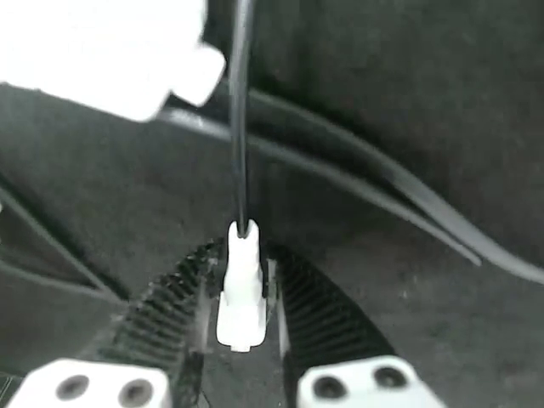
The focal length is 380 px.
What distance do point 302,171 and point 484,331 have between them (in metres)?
0.112

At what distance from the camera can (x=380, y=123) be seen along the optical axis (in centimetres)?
9.6

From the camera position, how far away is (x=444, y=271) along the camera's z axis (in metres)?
0.134

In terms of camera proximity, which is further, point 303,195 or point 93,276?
point 93,276

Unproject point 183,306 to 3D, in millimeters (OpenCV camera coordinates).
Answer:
(-25, 26, 96)

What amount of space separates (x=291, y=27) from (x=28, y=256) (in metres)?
0.131

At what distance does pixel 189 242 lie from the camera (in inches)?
5.27

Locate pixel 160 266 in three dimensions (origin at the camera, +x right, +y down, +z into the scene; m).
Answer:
(-0.046, 0.023, 0.145)

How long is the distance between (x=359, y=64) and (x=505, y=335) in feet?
0.449

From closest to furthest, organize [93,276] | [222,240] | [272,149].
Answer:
[272,149] < [222,240] < [93,276]

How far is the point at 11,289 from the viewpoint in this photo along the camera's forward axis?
16.4 cm

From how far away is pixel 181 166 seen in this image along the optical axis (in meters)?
0.110

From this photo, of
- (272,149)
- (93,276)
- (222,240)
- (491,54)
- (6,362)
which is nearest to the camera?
(491,54)

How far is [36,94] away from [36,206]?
4.6 centimetres

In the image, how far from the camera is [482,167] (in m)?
0.103

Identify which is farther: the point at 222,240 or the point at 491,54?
the point at 222,240

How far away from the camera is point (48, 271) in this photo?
152 millimetres

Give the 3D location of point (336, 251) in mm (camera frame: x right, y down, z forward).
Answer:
(19, 16, 131)

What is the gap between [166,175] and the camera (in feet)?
0.371

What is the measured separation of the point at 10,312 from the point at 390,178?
18.1 centimetres

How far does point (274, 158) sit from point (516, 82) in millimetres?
60

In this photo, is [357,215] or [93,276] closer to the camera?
[357,215]

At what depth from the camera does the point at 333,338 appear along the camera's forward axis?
89 mm
